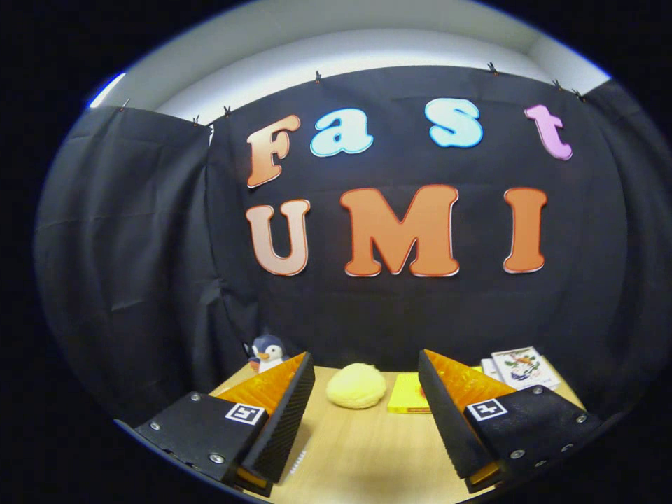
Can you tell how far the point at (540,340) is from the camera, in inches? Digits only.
19.2
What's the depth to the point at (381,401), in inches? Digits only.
20.4
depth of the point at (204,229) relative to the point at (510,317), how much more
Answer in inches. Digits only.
18.7
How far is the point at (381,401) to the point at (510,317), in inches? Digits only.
19.7
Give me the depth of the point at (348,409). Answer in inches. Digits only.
19.8
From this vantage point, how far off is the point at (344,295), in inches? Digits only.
30.6
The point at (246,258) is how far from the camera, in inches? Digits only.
39.1
